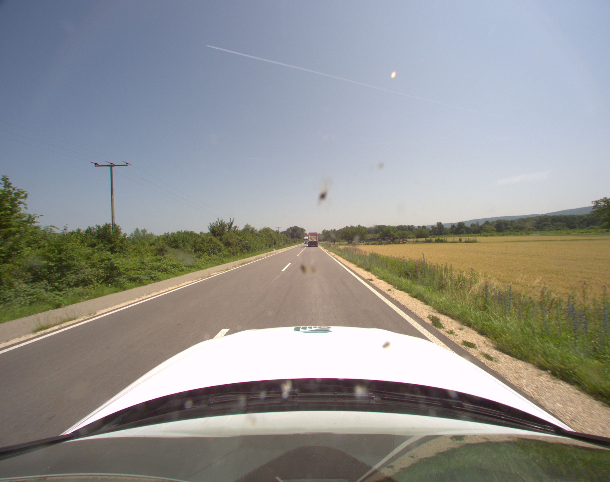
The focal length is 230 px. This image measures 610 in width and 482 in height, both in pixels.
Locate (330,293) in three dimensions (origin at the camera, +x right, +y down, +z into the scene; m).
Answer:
(0.60, 1.54, 6.60)

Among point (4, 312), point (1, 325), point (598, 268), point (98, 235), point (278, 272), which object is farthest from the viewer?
point (98, 235)

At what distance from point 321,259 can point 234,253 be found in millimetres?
12832

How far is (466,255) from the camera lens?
23.0 m

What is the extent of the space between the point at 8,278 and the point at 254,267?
954 cm

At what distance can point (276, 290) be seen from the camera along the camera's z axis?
7.10 metres

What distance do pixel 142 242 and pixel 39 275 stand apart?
22.9m

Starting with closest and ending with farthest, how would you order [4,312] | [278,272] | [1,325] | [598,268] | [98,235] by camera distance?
1. [1,325]
2. [4,312]
3. [278,272]
4. [598,268]
5. [98,235]

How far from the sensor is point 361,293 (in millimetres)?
6571

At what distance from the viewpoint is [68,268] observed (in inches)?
368

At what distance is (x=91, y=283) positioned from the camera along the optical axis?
9386 millimetres

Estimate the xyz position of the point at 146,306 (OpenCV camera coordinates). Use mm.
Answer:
(-4300, 1744, 6019)

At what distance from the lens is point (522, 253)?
2257 cm

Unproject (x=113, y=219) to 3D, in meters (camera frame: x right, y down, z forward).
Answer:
(-22.83, -2.27, 26.56)

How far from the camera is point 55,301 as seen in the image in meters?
7.56

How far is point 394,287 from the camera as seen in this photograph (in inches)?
303

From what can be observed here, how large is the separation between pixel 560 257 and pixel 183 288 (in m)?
26.2

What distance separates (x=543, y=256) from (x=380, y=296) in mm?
22763

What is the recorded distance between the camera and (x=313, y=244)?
191 ft

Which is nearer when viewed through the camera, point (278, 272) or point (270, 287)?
point (270, 287)

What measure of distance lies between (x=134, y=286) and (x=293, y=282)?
7.89 metres

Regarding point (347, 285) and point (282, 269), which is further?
point (282, 269)

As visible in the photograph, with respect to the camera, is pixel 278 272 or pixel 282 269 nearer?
pixel 278 272
